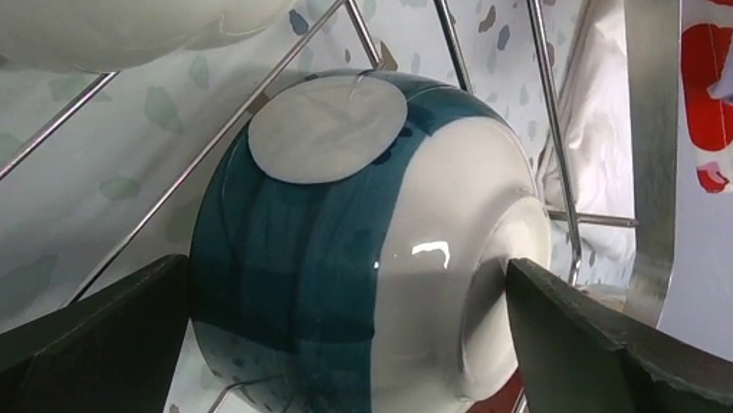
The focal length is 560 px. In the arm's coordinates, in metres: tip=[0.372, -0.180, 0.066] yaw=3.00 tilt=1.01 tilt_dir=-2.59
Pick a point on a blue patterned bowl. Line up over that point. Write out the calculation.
Blue patterned bowl: pixel (371, 206)
Spot straight below the gripper: (347, 268)
Error right in the image ≈ -0.010 m, ignoring height (the point only appears right of the landing spot because of the viewpoint)
Error up in the image ≈ 0.024 m
Image right, in the arm's axes = (cos(yaw), sin(yaw)) = (cos(3.00), sin(3.00)) = (-0.990, 0.141)
Image up, in the arm's axes = (-sin(yaw), cos(yaw)) = (-0.141, -0.990)
Move = error right × image right + error up × image up = -0.010 × (-0.990, 0.141) + 0.024 × (-0.141, -0.990) = (0.007, -0.025) m
New position = tip + move = (0.372, -0.180) + (0.007, -0.025) = (0.379, -0.205) m
Length of the move = √(0.007² + (-0.025)²) = 0.026 m
Lined up before the move (within 0.02 m)? 0.026 ≥ 0.02, so no
